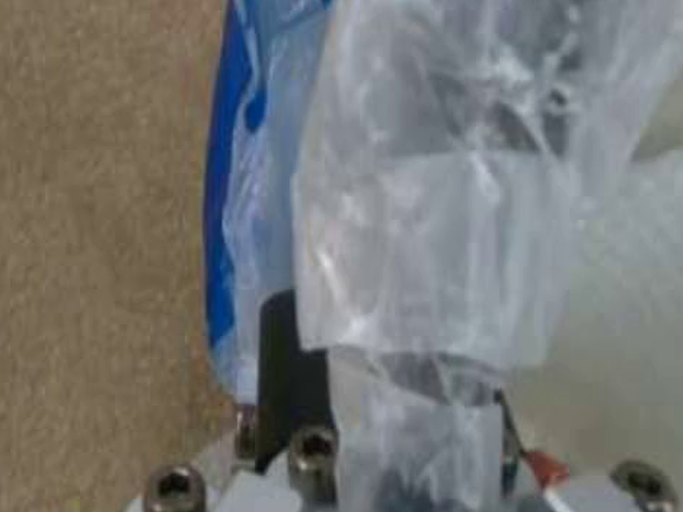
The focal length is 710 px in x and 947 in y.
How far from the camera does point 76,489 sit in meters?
0.351

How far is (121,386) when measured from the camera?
0.370 m

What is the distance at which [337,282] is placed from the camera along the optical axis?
0.322ft

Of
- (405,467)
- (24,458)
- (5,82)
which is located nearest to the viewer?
(405,467)

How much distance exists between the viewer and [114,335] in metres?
0.374

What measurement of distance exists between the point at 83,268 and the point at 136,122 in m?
0.072

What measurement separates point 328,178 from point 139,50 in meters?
0.345

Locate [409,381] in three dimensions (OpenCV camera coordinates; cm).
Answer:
(0.9, 1.2, 9.4)

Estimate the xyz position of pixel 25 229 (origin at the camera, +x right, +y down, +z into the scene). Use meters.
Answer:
(-0.170, -0.011, 0.370)

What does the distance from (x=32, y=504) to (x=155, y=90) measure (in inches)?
7.28

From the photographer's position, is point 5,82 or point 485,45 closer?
point 485,45

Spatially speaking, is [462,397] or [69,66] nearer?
[462,397]

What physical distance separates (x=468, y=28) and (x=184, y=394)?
1.027 feet

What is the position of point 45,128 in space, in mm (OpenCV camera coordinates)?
(-164, -53, 386)

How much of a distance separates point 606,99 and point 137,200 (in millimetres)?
333

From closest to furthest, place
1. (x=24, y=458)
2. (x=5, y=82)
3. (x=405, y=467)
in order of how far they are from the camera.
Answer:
(x=405, y=467)
(x=24, y=458)
(x=5, y=82)

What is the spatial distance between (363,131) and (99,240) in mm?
316

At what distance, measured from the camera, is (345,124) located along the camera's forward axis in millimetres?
99

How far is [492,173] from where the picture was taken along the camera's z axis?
3.72 inches

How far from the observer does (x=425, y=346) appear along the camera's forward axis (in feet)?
0.308

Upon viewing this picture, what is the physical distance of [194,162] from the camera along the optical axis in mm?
410

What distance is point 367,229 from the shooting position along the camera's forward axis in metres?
0.096
